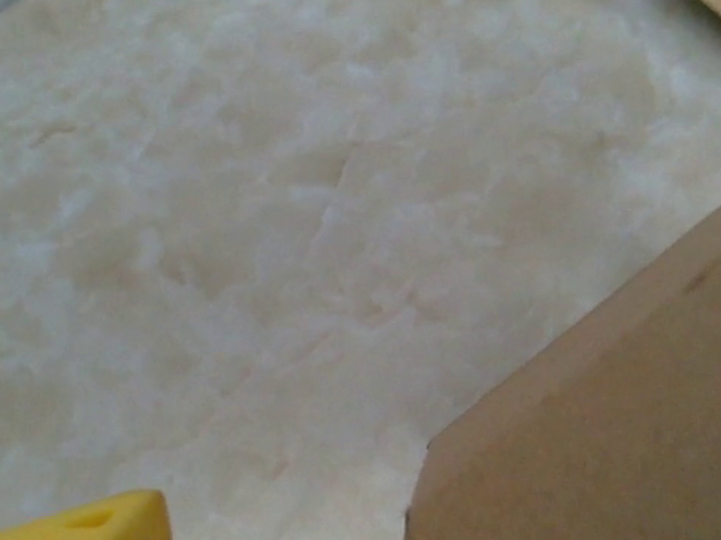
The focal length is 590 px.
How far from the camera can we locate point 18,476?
0.854 ft

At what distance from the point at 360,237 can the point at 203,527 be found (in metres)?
0.16

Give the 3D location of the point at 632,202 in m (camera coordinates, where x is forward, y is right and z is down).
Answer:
(0.305, 0.137, -0.034)

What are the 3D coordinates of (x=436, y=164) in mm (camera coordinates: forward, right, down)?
(321, 40, -56)

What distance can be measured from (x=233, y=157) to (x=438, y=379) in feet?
0.55

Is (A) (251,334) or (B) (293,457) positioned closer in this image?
(B) (293,457)

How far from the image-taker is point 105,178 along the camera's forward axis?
1.078 feet

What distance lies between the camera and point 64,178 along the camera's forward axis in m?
0.33

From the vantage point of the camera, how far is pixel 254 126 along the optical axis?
338 mm

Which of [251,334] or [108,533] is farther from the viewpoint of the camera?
[251,334]

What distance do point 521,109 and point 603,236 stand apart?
8.6 cm

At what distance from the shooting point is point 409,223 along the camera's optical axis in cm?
30.6

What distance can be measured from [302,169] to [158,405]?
5.69 inches

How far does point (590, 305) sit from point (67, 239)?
0.891 ft

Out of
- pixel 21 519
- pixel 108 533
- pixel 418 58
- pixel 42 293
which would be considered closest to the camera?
pixel 108 533

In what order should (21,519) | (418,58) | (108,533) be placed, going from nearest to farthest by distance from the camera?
(108,533), (21,519), (418,58)

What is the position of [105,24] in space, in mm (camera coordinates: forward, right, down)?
(380, -165, -158)

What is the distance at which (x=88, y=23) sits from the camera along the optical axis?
0.38 m

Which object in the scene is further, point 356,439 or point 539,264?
point 539,264

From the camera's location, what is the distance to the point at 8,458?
26.4cm

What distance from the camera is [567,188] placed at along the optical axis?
310 millimetres

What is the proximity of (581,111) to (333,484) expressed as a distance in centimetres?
23.7

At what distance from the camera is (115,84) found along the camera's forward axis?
1.173 feet
